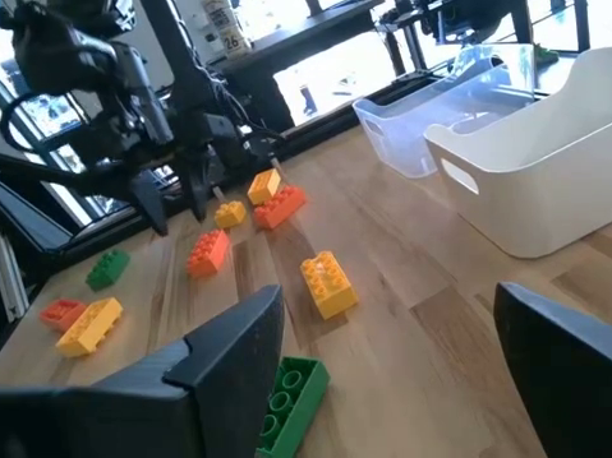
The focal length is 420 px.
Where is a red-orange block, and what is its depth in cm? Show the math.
Position in the image: (274, 213)
Endpoints: (257, 224), (302, 190)
Size in pixels = sqrt((302 - 257)^2 + (224 - 190)^2) = 56 px
True size: about 7.2 cm
Distance = focal length * true size / size in pixels = 420 * 7.2 / 56 = 54.0 cm
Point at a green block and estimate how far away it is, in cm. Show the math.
Position in the image: (104, 277)
Endpoints: (94, 290), (120, 251)
Size in pixels = sqrt((120 - 94)^2 + (290 - 251)^2) = 47 px
True size: about 6.4 cm
Distance = focal length * true size / size in pixels = 420 * 6.4 / 47 = 57.2 cm
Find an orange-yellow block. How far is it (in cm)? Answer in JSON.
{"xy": [88, 329], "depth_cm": 43.1}
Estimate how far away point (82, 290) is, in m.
0.58
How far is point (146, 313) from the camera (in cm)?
46.0
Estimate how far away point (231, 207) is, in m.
0.58
